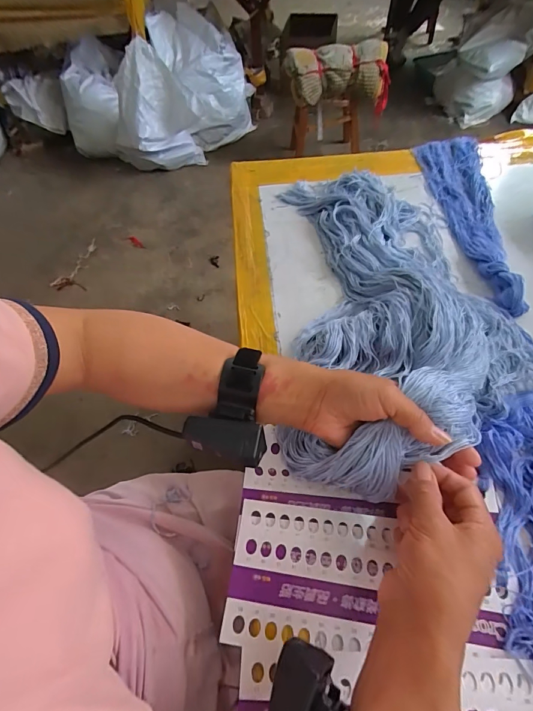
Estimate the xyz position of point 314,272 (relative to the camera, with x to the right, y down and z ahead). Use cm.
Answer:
(6.9, -12.2, 52.6)

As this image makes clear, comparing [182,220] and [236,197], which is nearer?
[236,197]

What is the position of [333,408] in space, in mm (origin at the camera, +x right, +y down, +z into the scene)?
(58, 46, 318)

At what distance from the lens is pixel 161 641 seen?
0.303m

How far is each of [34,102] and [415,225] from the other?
7.610 feet

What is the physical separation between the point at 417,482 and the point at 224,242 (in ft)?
4.537

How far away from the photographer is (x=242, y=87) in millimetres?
1801

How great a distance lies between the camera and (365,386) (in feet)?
1.009

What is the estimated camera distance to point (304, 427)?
33.4cm

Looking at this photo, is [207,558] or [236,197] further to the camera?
[236,197]

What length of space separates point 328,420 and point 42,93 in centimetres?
250.0

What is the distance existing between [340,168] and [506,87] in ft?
6.567

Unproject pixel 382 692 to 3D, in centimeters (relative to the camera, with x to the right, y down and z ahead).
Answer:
(6.8, 19.8, 21.8)

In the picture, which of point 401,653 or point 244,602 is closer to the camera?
point 401,653

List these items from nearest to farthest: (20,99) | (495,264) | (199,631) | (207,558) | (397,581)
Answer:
(397,581), (199,631), (207,558), (495,264), (20,99)

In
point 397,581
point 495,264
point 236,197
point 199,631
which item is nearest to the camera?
point 397,581

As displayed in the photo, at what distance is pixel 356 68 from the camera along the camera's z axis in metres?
1.418

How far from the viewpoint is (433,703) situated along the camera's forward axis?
0.669ft

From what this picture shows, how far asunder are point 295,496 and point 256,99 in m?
2.311

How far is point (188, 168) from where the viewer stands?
1864 millimetres

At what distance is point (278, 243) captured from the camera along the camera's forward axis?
569 mm

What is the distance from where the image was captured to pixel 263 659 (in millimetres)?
293

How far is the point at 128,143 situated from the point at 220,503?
1791mm
